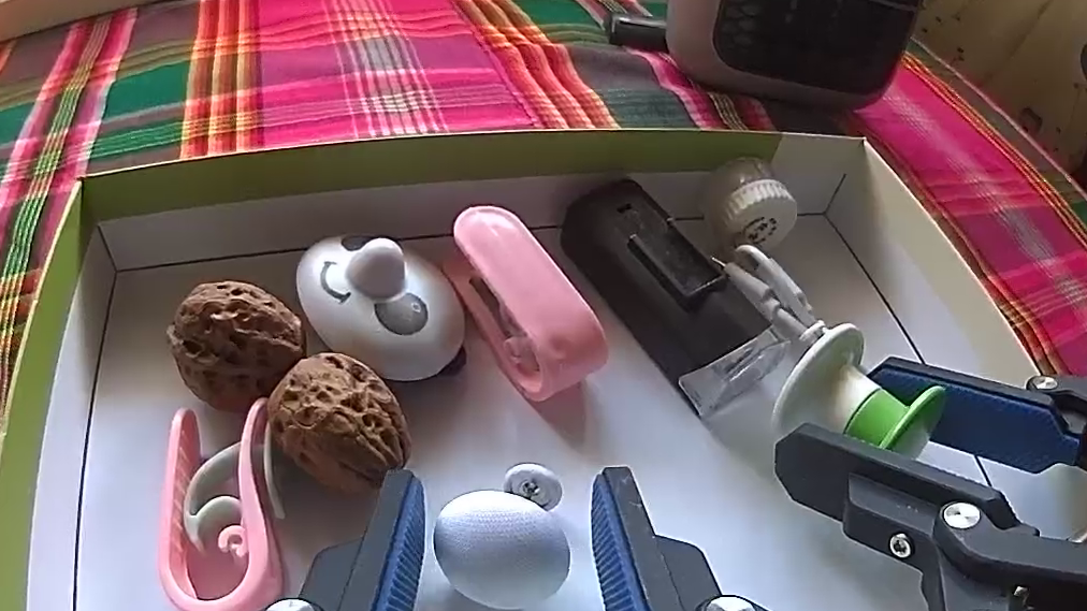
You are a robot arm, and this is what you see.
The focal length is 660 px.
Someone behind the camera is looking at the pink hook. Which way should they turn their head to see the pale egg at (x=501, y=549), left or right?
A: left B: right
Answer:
B
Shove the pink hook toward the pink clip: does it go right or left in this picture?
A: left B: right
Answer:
B
